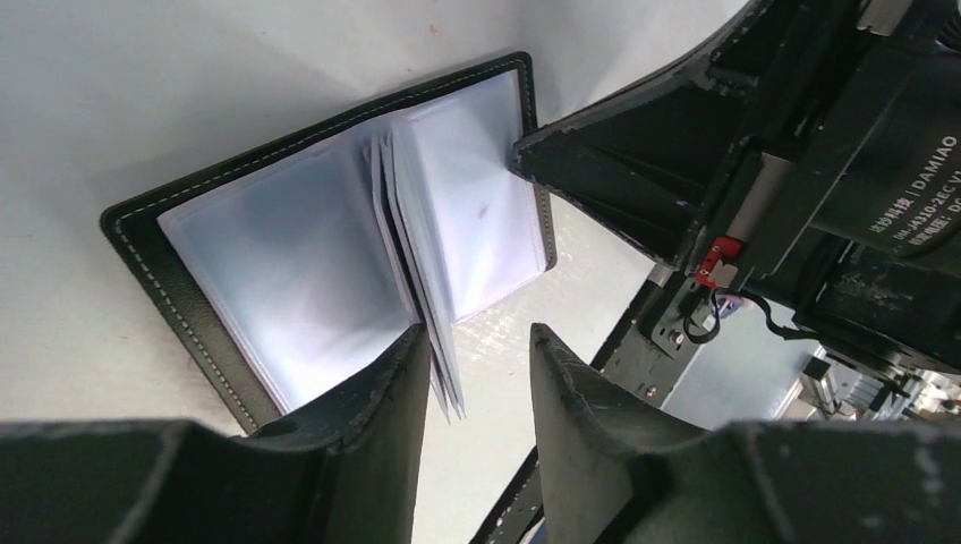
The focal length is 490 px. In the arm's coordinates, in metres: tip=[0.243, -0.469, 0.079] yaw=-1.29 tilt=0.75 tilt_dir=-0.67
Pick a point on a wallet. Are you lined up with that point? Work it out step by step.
Wallet: at (362, 231)
Spot straight below the gripper: (386, 264)
Error right in the picture ≈ -0.008 m
Error up in the picture ≈ 0.016 m
Picture right, in the arm's axes = (cos(yaw), sin(yaw)) = (cos(-1.29), sin(-1.29)) = (0.277, -0.961)
Picture up, in the arm's axes = (-sin(yaw), cos(yaw)) = (0.961, 0.277)
Move = error right × picture right + error up × picture up = -0.008 × (0.277, -0.961) + 0.016 × (0.961, 0.277) = (0.013, 0.012) m
New position = tip + move = (0.243, -0.469) + (0.013, 0.012) = (0.256, -0.457) m
Distance to move = √(0.013² + 0.012²) = 0.018 m
Lined up (within 0.02 m)? 0.018 < 0.02, so yes
